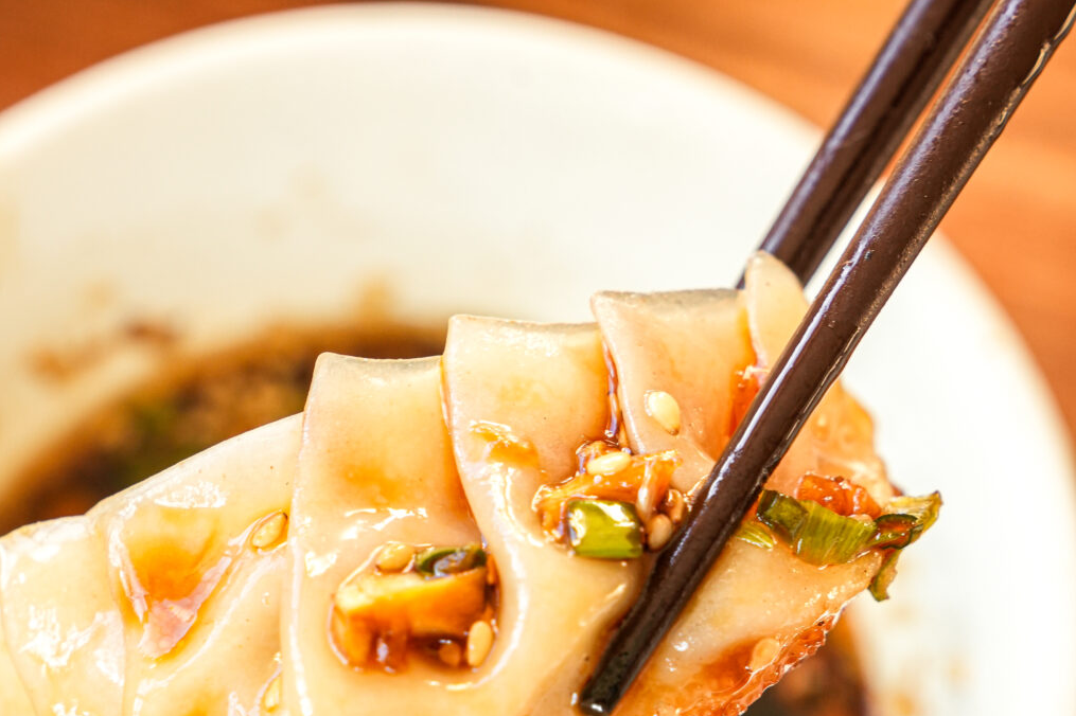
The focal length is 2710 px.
[request] In the actual world, the pleated dumpling wrapper at pixel (420,590) is how far from the point at (769,144)? (Unit: millimetres) Just the number.
[reply] 85
[request] Check which of the chopped green onion at pixel (843,530) and the point at (383,208) is farther from the camera.
[reply] point at (383,208)
[request] Which of the two, the pleated dumpling wrapper at pixel (420,590) or the point at (769,144), is further from the camera?
[reply] point at (769,144)
[request] The point at (159,691) is how far from the camera? (Unit: millimetres) Just the number.
[reply] 235
[request] Measure how far the point at (383,208) and the chopped green onion at pixel (843,530) are from each other. (Unit: millimetres) Just the number.
[reply] 115
[request] Give me the range from the camera to the point at (265,681). (Unit: millimetres) Just the number.
[reply] 239
